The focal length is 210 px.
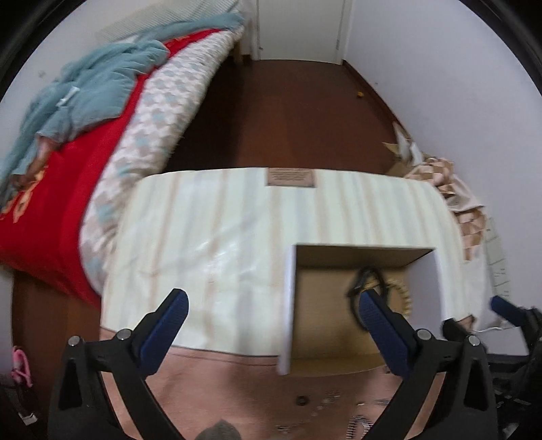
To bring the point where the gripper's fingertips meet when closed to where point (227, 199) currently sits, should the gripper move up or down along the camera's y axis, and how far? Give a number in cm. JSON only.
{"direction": "up", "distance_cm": 7.9}

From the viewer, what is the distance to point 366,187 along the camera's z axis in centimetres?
30.4

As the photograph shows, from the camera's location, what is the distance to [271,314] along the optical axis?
0.736 ft

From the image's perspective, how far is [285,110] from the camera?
3.619 ft

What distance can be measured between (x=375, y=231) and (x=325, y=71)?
1.895 metres

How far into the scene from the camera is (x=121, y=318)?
0.209 metres

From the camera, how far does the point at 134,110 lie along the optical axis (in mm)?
370

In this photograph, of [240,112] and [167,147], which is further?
[240,112]

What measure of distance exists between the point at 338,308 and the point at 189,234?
0.702 ft

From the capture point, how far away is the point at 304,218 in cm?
27.9

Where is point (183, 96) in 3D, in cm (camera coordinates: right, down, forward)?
(-24.4, -36.6, 44.3)

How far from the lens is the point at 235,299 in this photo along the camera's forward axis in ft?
0.758

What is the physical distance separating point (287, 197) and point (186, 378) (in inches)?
10.91

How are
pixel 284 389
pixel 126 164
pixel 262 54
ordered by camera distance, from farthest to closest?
pixel 262 54
pixel 126 164
pixel 284 389

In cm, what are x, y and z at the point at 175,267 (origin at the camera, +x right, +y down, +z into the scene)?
(-12.6, 4.8, 24.6)

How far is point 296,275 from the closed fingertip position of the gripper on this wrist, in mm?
118

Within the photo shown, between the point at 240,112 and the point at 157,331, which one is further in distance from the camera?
the point at 240,112

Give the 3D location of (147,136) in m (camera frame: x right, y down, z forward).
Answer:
(-0.267, -0.199, 0.351)

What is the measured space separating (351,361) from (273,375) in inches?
3.45

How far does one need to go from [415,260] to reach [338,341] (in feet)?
0.461

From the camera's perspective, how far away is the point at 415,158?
66.0cm

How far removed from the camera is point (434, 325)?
0.533 ft

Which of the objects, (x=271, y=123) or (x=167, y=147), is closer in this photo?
(x=167, y=147)

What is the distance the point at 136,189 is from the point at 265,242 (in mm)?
249

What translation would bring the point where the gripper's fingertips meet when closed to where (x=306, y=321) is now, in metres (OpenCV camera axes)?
(0.039, 0.071, 0.090)

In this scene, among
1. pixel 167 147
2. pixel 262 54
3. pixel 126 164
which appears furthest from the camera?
pixel 262 54

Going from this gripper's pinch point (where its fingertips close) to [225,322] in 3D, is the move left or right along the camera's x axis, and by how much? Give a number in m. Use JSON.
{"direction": "left", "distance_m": 0.054}
